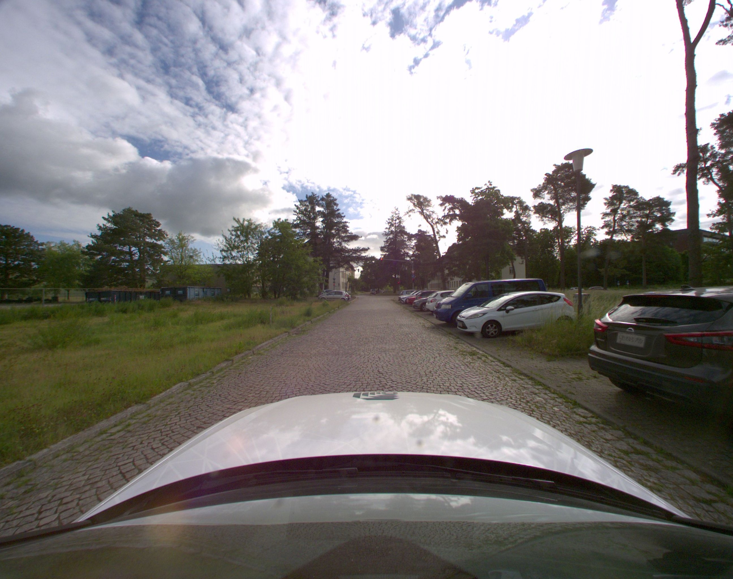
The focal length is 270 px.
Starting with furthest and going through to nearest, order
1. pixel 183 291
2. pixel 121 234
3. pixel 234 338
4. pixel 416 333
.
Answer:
pixel 121 234 > pixel 183 291 > pixel 416 333 > pixel 234 338

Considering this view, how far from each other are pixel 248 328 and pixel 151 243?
68.0 m

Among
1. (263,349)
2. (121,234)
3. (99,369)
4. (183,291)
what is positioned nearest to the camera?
(99,369)

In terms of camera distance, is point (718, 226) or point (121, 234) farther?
point (718, 226)

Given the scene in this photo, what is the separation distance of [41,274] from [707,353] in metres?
95.7

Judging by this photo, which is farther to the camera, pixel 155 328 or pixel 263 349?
pixel 155 328

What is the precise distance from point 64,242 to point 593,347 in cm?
8814

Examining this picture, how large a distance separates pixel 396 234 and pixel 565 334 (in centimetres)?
7127

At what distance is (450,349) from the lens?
725cm

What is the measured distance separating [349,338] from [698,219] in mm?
18752

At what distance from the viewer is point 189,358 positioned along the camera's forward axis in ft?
19.1

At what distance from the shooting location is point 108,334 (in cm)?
915

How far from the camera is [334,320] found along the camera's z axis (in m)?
14.1

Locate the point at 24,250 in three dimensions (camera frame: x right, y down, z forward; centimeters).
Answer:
(-7562, -801, 5972)

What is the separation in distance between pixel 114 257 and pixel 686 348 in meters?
70.0

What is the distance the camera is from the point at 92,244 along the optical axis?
4860cm

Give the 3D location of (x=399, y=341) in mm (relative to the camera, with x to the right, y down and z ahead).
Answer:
(825, 1598, 8210)

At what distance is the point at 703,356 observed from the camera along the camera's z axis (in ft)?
9.21

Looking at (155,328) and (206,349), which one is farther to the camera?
(155,328)

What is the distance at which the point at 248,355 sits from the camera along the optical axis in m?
6.99

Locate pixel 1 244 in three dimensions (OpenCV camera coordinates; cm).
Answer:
(-7604, -878, 5637)

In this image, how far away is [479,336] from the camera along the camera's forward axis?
9247mm

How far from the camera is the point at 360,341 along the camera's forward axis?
8.32 m
